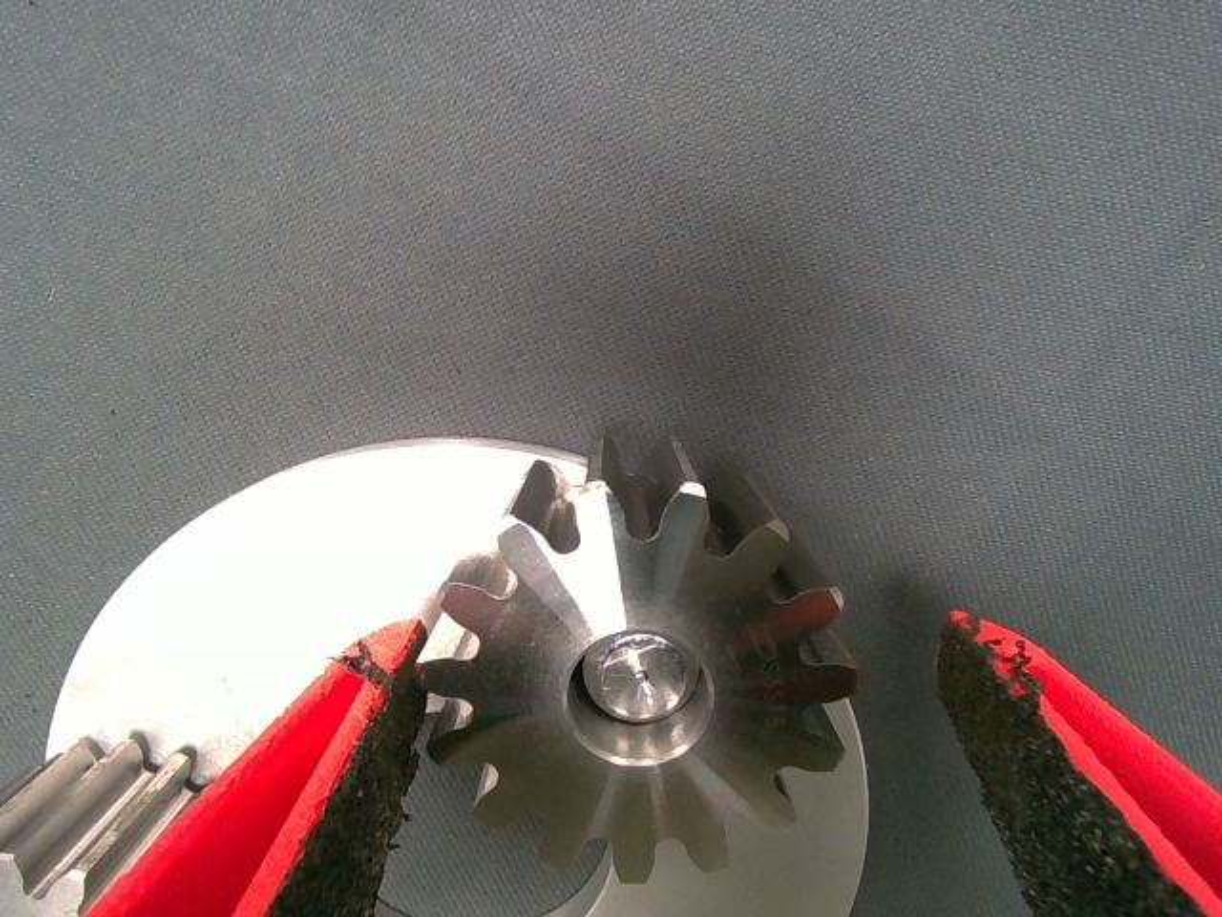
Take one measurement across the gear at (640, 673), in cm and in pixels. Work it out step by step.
Physical span: about 4.3 cm
Edge pixels: (532, 814), (768, 507)
Apparent span = sqrt((768 - 532)^2 + (814 - 507)^2) = 387 px
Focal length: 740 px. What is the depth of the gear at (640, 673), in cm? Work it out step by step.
Distance from the camera = focal length * physical span / apparent span = 740 * 4.3 / 387 = 8.2 cm
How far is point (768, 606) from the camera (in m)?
0.078
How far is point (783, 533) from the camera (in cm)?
7.7
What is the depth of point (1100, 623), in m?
0.125
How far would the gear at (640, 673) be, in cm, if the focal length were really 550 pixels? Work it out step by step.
Distance from the camera = focal length * physical span / apparent span = 550 * 4.3 / 387 = 6.1 cm
